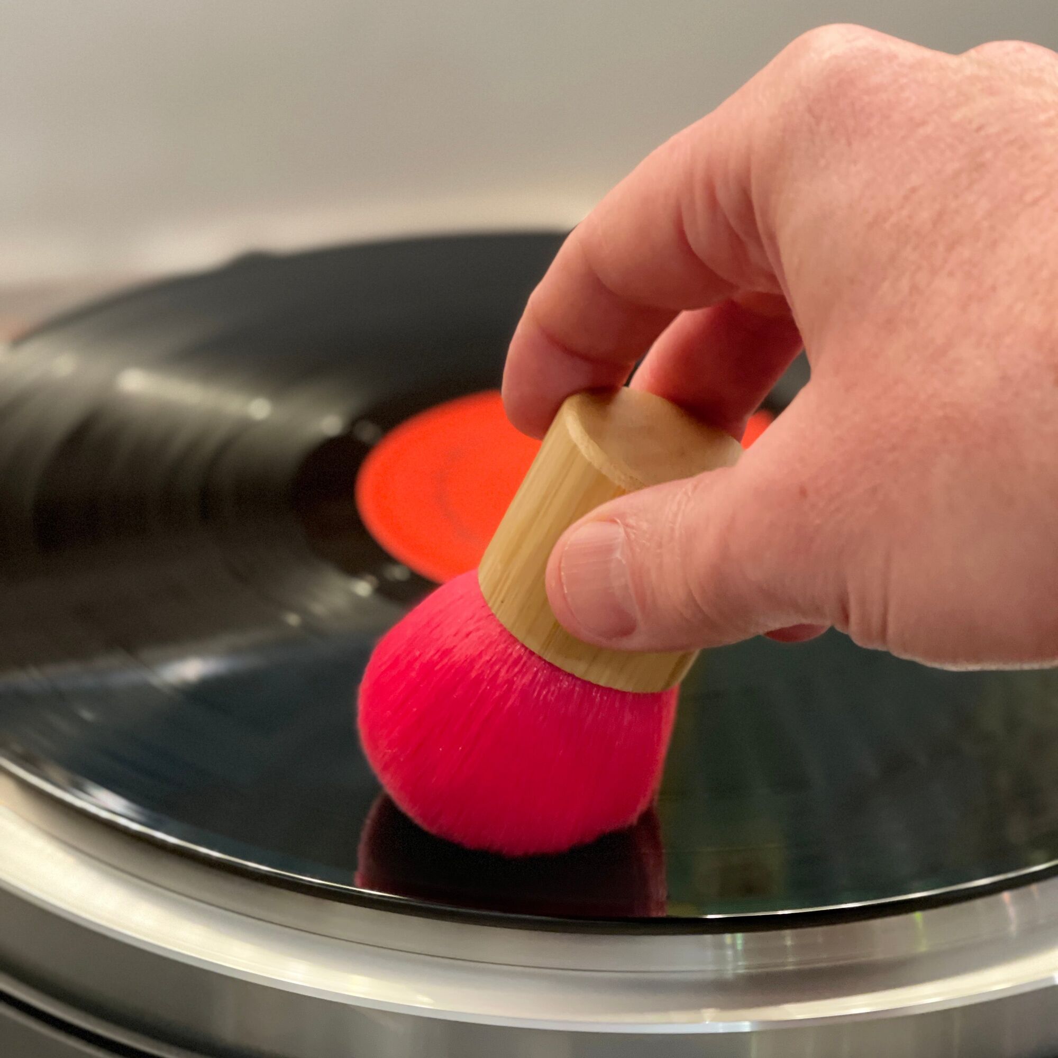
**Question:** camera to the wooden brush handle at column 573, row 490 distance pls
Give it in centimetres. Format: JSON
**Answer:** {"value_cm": 26.6}

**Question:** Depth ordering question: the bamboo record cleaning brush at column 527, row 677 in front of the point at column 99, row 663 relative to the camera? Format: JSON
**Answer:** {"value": true}

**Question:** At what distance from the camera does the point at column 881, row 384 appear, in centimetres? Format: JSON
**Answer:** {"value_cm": 22.4}

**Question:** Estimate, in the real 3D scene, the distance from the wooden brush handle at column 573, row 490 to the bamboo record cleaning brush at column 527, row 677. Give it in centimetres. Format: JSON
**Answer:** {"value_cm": 2.8}

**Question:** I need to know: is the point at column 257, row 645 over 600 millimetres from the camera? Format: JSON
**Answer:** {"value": false}

